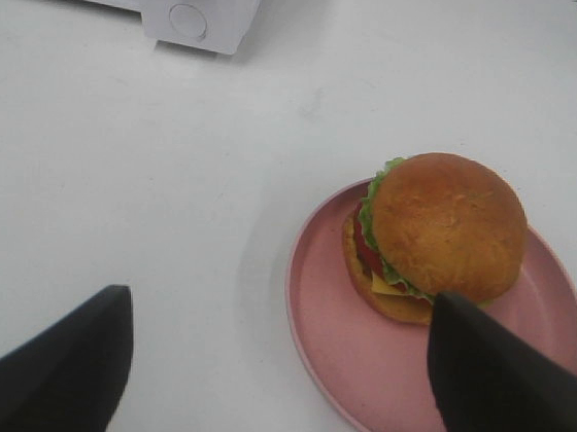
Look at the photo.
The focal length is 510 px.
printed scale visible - No
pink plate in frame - Yes
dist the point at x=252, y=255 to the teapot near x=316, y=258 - Not visible
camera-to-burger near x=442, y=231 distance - 303 mm
